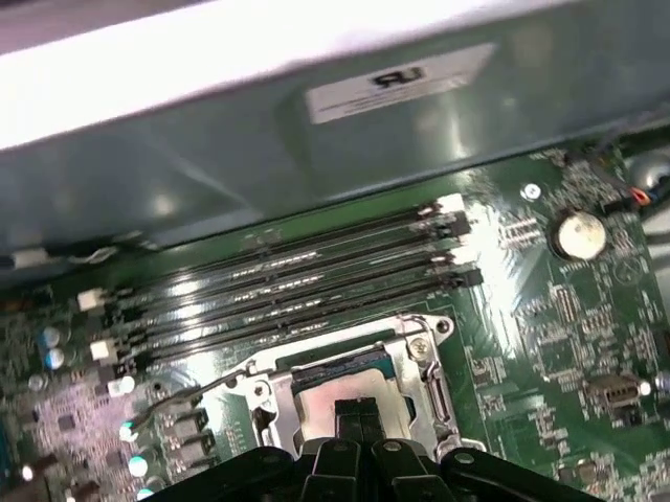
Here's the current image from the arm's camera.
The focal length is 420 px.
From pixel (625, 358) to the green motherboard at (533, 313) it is 5 centimeters.
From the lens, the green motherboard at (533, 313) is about 18 centimeters away.
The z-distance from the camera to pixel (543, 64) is 8 centimeters.
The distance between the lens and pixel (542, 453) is 18 centimeters.
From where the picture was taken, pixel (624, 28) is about 7 centimeters away.
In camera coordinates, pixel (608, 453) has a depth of 18 centimeters.
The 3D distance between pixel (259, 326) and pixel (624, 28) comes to 15 centimeters.
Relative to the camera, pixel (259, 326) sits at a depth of 18 centimeters.
